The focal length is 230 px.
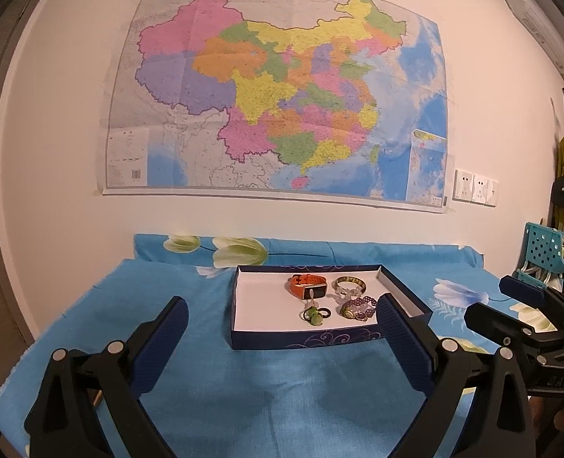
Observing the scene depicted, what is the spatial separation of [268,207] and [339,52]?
0.416m

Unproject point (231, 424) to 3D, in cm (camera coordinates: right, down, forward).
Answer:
(-4.7, 18.0, 15.6)

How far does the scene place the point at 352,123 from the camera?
0.475 meters

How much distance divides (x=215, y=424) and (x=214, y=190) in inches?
17.57

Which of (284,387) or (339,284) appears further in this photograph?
(339,284)

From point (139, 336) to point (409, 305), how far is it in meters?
0.404

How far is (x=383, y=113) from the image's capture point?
0.472 meters

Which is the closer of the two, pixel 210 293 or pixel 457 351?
pixel 457 351

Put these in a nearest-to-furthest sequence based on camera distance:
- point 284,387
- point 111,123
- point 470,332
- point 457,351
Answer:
point 457,351 < point 284,387 < point 470,332 < point 111,123

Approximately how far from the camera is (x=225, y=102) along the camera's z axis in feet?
1.477

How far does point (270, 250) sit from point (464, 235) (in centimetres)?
60.9

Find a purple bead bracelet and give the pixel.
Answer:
(360,308)

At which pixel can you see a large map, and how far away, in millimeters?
(280, 99), 455 millimeters

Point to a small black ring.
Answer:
(325, 313)

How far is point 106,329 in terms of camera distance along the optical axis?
0.779 ft

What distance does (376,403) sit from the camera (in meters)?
0.181

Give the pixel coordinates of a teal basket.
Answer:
(546, 248)

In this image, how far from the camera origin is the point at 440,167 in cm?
51.8

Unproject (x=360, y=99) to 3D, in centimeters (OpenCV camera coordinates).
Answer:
(18.2, -30.0, 46.0)

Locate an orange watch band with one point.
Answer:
(306, 284)

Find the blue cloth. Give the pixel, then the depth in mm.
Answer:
(280, 396), 196 mm

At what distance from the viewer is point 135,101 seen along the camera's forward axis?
0.426 m

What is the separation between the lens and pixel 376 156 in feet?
1.642
